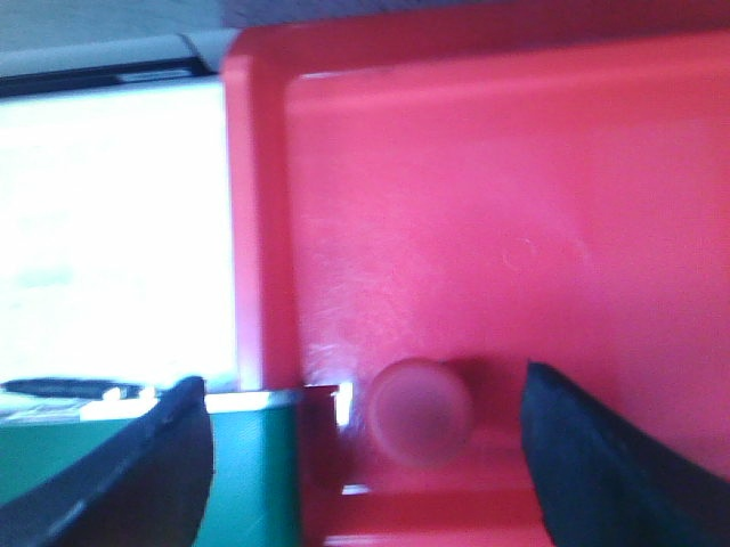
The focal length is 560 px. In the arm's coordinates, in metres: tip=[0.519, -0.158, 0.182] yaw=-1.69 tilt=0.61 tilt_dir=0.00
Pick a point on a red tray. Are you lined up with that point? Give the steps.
Red tray: at (480, 188)
Where the gripper would land if it went straight down: (394, 408)
Offset right in the picture ≈ 0.043 m
Offset up in the picture ≈ 0.105 m
Picture right, in the arm's axes = (cos(yaw), sin(yaw)) = (cos(-1.69), sin(-1.69)) = (-0.119, -0.993)
Picture up, in the arm's axes = (-sin(yaw), cos(yaw)) = (0.993, -0.119)
Move = offset right × picture right + offset up × picture up = 0.043 × (-0.119, -0.993) + 0.105 × (0.993, -0.119) = (0.099, -0.055) m
Target = tip + move = (0.519, -0.158) + (0.099, -0.055) = (0.618, -0.213) m
Distance to move = √(0.099² + (-0.055)²) = 0.113 m
Lined up (within 0.02 m)? 0.113 ≥ 0.02, so no
